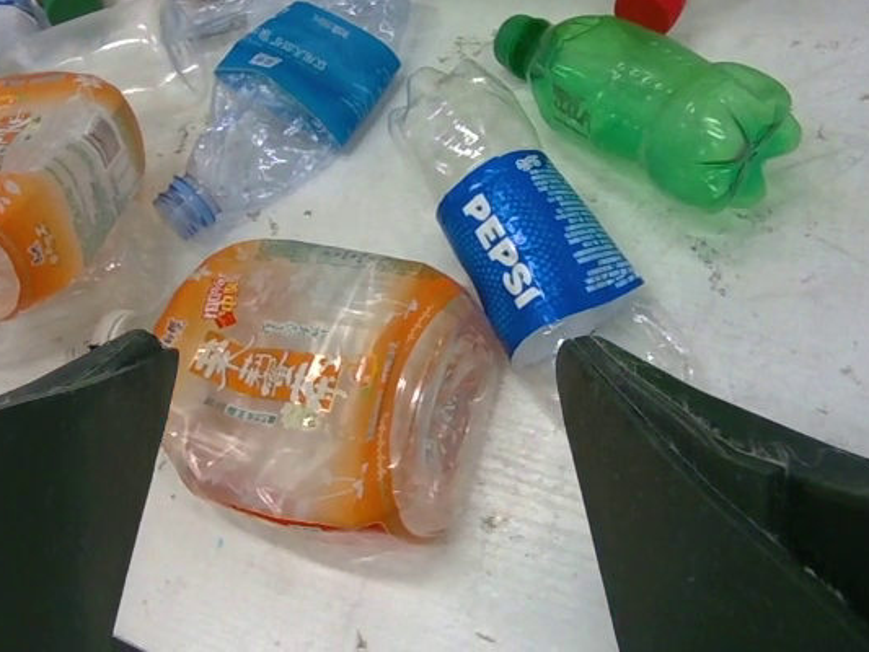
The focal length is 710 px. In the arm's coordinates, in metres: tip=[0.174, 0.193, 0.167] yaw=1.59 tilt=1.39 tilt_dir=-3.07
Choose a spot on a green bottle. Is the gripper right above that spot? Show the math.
Green bottle: at (682, 113)
Where the gripper would land: (484, 496)
Offset right in the picture ≈ 0.100 m
Offset up in the picture ≈ 0.133 m
Picture right, in the arm's axes = (cos(yaw), sin(yaw)) = (cos(1.59), sin(1.59)) = (-0.019, 1.000)
Picture up, in the arm's axes = (-sin(yaw), cos(yaw)) = (-1.000, -0.019)
Move = offset right × picture right + offset up × picture up = 0.100 × (-0.019, 1.000) + 0.133 × (-1.000, -0.019) = (-0.135, 0.097) m
Target = tip + move = (0.174, 0.193) + (-0.135, 0.097) = (0.039, 0.290) m
Distance to move = √((-0.135)² + 0.097²) = 0.166 m
Lined up (within 0.02 m)? 0.166 ≥ 0.02, so no
